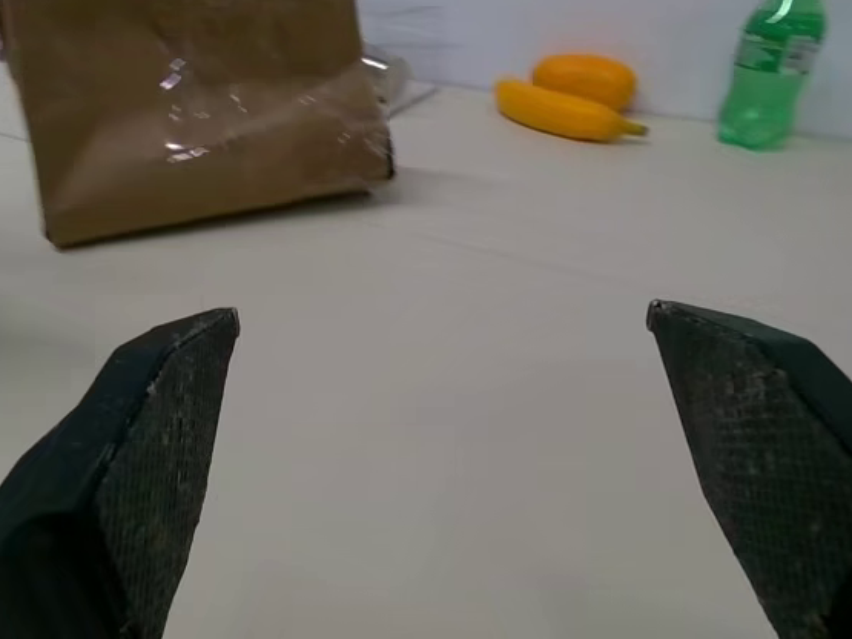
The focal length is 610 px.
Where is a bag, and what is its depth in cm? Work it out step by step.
Pixel: (192, 100)
Edge pixels: (18, 88), (356, 26)
Apparent size = sqrt((356 - 18)^2 + (88 - 26)^2) = 344 px
True size: about 20.1 cm
Distance = focal length * true size / apparent size = 610 * 20.1 / 344 = 35.6 cm
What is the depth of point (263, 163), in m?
0.366
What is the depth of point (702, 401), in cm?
8.7
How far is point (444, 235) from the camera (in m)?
0.376
